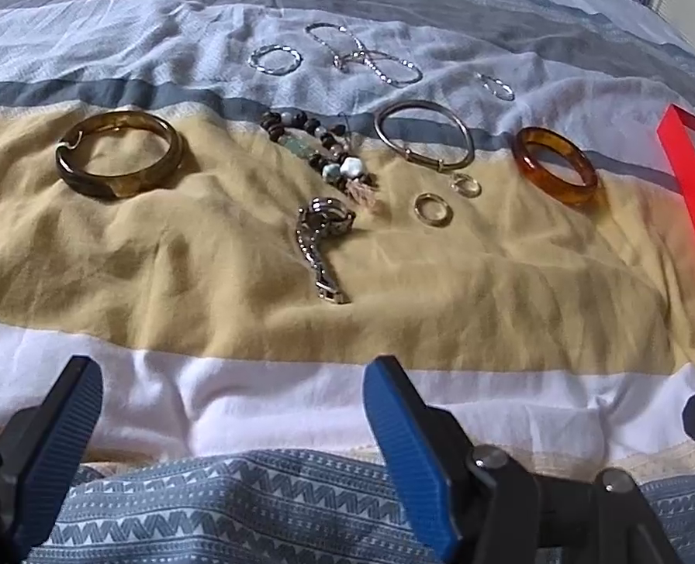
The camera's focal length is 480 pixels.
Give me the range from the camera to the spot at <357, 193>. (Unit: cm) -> 26.4cm
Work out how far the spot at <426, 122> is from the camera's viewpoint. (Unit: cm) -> 32.6cm
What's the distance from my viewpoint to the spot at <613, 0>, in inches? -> 33.0in
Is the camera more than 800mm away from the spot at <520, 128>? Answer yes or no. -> No
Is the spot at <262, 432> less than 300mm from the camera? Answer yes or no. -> Yes
